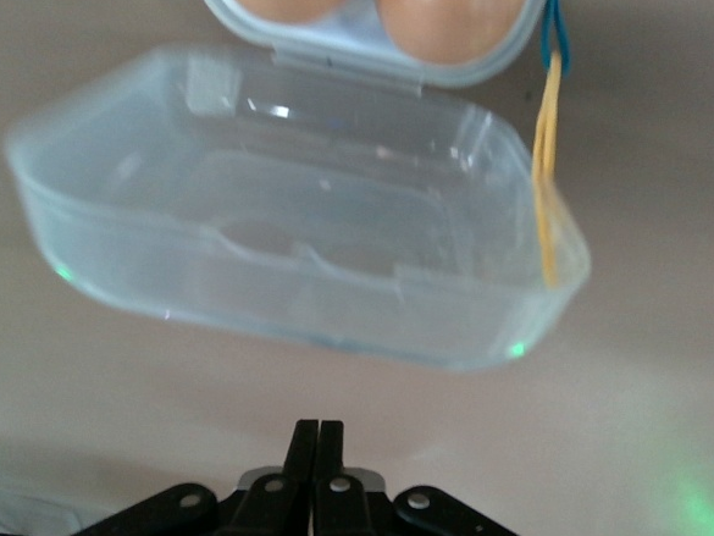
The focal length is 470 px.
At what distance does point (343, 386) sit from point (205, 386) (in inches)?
3.83

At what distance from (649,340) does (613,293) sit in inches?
1.85

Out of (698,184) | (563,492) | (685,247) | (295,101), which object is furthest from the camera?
(563,492)

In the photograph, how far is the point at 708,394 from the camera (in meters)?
0.295

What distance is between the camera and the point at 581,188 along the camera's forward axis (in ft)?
0.683

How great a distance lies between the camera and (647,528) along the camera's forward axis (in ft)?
1.399

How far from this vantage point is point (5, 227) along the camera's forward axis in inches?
9.59

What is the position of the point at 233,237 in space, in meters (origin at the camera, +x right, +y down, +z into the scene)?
(-0.055, -0.014, 0.211)

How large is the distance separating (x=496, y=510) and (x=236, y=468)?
23.2 centimetres

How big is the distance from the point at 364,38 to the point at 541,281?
12.7 centimetres

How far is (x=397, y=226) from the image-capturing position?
221mm

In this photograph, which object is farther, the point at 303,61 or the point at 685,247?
the point at 685,247

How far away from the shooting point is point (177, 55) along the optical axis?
0.182 m

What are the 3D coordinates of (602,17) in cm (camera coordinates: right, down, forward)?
(8.5, -8.7, 16.5)

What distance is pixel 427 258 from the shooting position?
228mm

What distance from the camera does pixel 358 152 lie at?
19.8 centimetres

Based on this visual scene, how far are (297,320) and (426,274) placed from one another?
0.214 ft

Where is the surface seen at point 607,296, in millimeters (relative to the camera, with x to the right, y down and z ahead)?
(131, 15, 249)

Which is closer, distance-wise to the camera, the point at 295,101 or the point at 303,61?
the point at 303,61

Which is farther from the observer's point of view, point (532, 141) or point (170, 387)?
point (170, 387)

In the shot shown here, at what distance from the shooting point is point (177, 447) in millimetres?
382

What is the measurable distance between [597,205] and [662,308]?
0.273 ft

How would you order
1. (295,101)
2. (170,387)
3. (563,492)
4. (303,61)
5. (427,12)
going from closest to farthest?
(427,12), (303,61), (295,101), (170,387), (563,492)
